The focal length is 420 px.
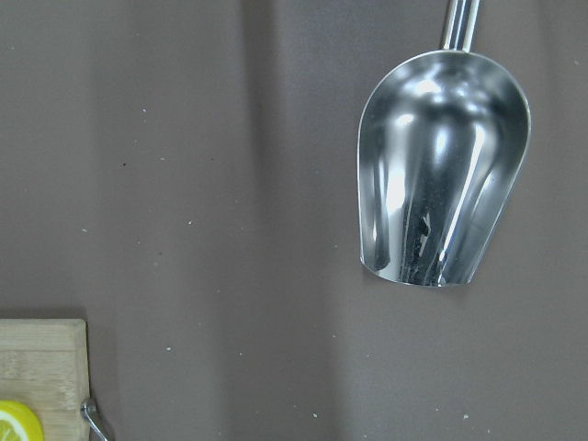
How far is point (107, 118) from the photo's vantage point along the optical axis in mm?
328

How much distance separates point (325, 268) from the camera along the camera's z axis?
12.02 inches

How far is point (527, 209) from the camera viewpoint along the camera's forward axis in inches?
11.24

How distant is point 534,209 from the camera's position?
0.934ft

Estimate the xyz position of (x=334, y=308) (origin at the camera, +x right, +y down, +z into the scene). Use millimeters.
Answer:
(28, 64, 305)

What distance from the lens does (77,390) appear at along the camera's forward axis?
12.47 inches

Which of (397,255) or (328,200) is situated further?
(328,200)

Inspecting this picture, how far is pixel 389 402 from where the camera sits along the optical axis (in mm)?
300

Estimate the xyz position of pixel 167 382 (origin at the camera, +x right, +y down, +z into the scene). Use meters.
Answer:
(-0.097, 0.125, 0.323)

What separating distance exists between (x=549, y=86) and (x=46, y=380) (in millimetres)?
416

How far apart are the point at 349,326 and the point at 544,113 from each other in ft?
0.643

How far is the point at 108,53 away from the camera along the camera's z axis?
32.7 cm

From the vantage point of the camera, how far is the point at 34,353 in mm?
320

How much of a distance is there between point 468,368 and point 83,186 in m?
0.314

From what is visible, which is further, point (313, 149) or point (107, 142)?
point (107, 142)

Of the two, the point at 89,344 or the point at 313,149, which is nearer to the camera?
the point at 313,149

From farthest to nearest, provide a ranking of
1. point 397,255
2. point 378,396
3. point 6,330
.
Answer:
point 6,330, point 378,396, point 397,255

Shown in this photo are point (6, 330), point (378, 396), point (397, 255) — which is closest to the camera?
point (397, 255)

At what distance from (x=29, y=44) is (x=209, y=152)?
0.174 metres

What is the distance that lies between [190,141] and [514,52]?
23.4 cm

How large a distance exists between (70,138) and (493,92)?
0.306 m

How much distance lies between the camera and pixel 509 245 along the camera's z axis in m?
0.287

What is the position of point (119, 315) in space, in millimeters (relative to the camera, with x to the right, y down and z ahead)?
(-135, 75, 328)
